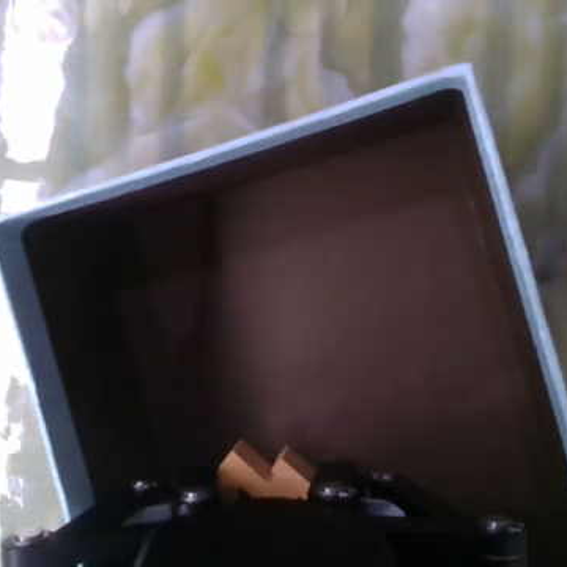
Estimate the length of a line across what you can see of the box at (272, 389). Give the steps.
Actual size ≈ 14.5 cm
Endpoints: (50, 453), (541, 312)
Size in pixels = sqrt((541 - 50)^2 + (453 - 312)^2) = 511 px
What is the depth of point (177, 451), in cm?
27.8
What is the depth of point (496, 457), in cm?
25.4
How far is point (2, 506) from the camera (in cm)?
29.6
